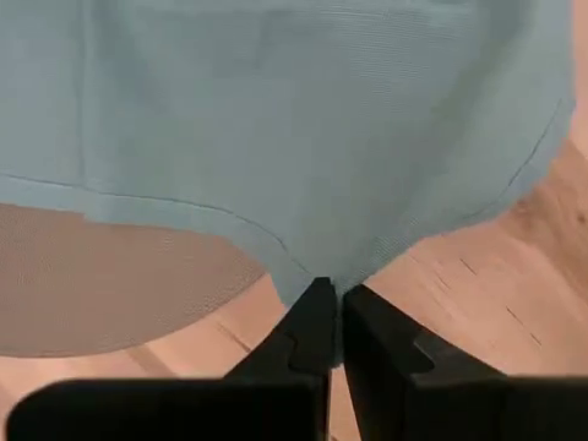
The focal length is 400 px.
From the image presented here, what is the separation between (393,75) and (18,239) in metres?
0.201

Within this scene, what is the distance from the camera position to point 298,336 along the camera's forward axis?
7.0 centimetres

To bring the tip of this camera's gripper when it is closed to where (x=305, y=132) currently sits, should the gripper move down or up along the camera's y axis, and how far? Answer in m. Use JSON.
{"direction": "up", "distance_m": 0.059}

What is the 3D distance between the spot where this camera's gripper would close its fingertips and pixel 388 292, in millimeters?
96

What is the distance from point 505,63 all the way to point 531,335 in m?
0.131

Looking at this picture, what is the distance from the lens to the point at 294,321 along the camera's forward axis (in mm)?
76

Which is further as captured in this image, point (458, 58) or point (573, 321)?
point (573, 321)

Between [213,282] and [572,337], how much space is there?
182 millimetres

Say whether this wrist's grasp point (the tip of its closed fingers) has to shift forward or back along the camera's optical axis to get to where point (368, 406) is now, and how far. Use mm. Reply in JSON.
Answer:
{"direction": "back", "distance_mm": 33}

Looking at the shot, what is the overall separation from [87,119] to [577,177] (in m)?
0.227

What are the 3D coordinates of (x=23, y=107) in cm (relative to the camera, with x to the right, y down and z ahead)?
(-12.8, -5.4, 18.6)

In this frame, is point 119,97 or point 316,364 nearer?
point 316,364

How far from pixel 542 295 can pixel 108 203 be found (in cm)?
21.7

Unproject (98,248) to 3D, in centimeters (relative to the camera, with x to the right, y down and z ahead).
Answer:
(-9.9, 1.4, 20.0)

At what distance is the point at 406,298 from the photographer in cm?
19.7

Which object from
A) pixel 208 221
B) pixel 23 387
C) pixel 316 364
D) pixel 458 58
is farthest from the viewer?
pixel 23 387

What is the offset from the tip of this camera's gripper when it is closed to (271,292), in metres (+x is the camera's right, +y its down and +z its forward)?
(-0.022, 0.017, 0.090)

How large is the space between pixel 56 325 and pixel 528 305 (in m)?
0.245

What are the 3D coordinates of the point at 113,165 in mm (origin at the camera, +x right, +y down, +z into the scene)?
(-87, -26, 190)

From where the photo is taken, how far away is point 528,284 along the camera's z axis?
191 mm

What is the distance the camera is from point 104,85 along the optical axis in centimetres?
18.0

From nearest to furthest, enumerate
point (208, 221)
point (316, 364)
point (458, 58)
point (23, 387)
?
point (316, 364) < point (458, 58) < point (208, 221) < point (23, 387)

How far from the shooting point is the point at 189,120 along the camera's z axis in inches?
7.19

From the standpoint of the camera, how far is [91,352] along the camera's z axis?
0.705ft

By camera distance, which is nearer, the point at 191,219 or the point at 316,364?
the point at 316,364

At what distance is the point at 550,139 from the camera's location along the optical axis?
17.3 centimetres

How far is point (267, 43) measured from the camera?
6.71 inches
